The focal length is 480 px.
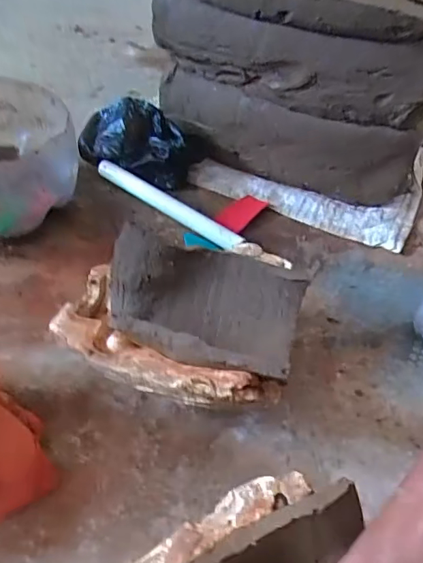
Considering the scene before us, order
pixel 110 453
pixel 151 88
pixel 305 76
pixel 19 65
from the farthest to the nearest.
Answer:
pixel 19 65, pixel 151 88, pixel 305 76, pixel 110 453

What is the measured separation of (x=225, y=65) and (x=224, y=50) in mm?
22

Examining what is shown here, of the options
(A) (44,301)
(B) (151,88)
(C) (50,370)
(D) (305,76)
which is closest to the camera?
(C) (50,370)

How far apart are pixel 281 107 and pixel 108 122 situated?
10.42 inches

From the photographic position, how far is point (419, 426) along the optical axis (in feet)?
1.615

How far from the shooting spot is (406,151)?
66.7cm

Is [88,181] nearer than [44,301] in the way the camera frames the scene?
No

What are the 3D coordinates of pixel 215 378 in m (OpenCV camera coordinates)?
(0.003, 0.081, 0.405)

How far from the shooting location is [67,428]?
1.492 feet

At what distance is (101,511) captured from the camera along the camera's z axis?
1.347 ft

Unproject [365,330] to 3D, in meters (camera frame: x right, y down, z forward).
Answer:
(0.185, 0.059, 0.578)

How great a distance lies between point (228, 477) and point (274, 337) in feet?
0.478

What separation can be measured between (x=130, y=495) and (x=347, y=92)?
0.541 meters

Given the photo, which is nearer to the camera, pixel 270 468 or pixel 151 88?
pixel 270 468

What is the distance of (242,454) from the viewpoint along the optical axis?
18.03 inches

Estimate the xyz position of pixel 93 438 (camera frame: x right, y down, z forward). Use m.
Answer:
(-0.111, 0.148, 0.453)

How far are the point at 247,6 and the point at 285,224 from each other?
0.954ft

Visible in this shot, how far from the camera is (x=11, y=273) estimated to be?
22.42 inches

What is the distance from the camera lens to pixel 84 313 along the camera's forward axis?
49.6cm

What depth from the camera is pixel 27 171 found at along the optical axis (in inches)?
21.62

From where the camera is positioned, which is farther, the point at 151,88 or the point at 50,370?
the point at 151,88

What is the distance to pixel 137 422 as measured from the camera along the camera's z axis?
0.466m

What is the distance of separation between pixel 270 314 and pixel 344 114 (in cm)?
31.9
